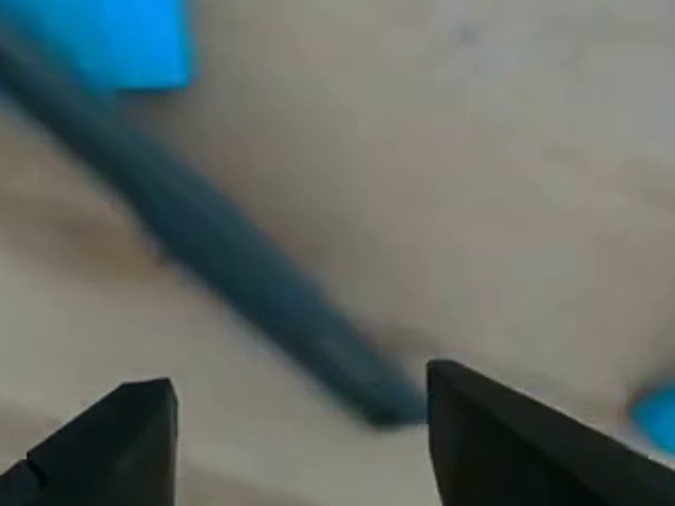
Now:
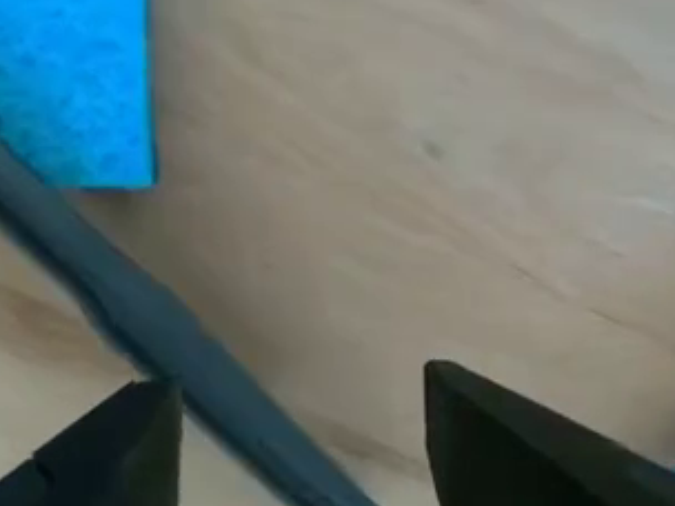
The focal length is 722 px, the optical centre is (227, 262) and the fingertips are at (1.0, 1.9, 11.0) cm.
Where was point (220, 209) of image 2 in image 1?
[260, 103]
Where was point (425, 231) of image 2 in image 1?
[465, 115]
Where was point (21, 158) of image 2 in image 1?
[60, 62]
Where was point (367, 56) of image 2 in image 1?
out of view
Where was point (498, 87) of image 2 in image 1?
out of view
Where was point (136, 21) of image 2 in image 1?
out of view
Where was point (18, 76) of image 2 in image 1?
out of view
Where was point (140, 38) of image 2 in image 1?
out of view
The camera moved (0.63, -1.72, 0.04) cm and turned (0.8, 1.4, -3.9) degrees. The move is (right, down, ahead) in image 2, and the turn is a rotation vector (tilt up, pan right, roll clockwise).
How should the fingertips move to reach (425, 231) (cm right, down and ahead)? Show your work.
Same point in image 1: (465, 115)
Lens distortion: small
Corrected for the turn = (465, 115) rotated by (-0.8, -1.4, 3.9) degrees = (454, 142)
Disparity in y = 142 - 231 = -89 px
Pixels from centre = 142 - 262 = -120 px
Depth = (focal length × move down - pixels from centre × move ahead) / disparity = (722 × (-1.72) - (-120) × 0.04) / (-89) = (-1241.84 - (-4.8)) / (-89) = -1237.04 / (-89) = 13.9 cm
Right of the camera = (x - centre x) × depth / focal length = (425 - 227) × 13.9 / 722 = 3.8 cm
Down from the camera = (y - centre y) × depth / focal length = (231 - 262) × 13.9 / 722 = -0.6 cm
From the fingertips = (right, down, depth) - fingertips = (3.8, -0.6, 13.9) - (1.0, 1.9, 11.0) = (2.8, -2.5, 2.9) cm
Between the fingers? no
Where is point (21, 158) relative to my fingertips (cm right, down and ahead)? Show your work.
Same point in image 1: (60, 62)
Lens distortion: small
Corrected for the turn = (60, 62) rotated by (-0.8, -1.4, 3.9) degrees = (56, 60)
Disparity in y = 60 - 158 = -98 px
Pixels from centre = 60 - 262 = -202 px
Depth = (focal length × move down - pixels from centre × move ahead) / disparity = (722 × (-1.72) - (-202) × 0.04) / (-98) = (-1241.84 - (-8.08)) / (-98) = -1233.76 / (-98) = 12.6 cm
Right of the camera = (x - centre x) × depth / focal length = (21 - 227) × 12.6 / 722 = -3.6 cm
Down from the camera = (y - centre y) × depth / focal length = (158 - 262) × 12.6 / 722 = -1.8 cm
From the fingertips = (right, down, depth) - fingertips = (-3.6, -1.8, 12.6) - (1.0, 1.9, 11.0) = (-4.6, -3.7, 1.6) cm
Between the fingers? no
